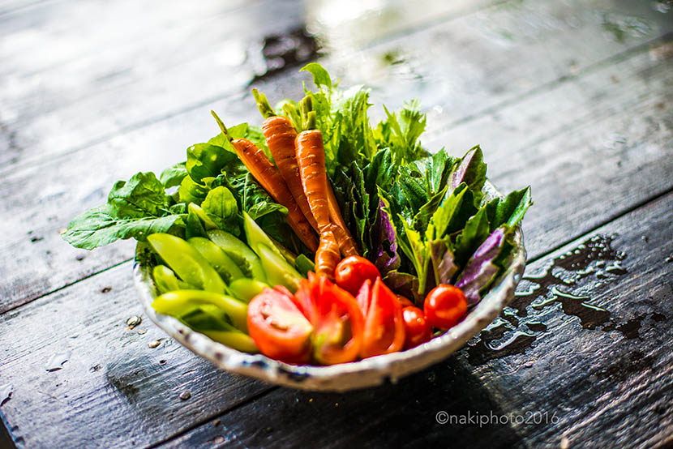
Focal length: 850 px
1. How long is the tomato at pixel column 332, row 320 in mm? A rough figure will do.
58
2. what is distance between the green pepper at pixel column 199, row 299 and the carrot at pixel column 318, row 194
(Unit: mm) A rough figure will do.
139
